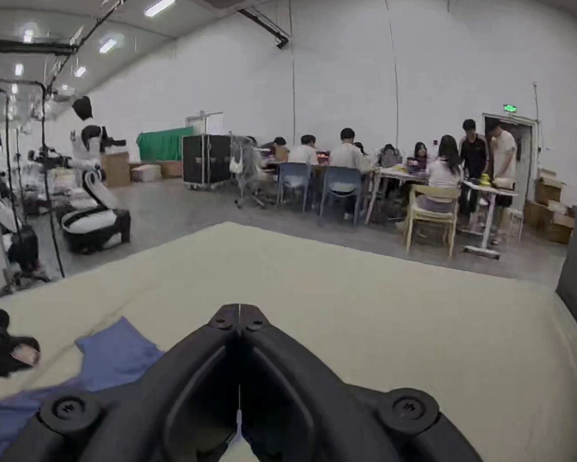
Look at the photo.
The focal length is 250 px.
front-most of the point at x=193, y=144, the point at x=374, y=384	The point at x=374, y=384
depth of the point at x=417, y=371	1.7 feet
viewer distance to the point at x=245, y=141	11.6 feet
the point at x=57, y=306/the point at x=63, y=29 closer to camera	The point at x=57, y=306
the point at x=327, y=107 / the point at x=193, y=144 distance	10.7 feet
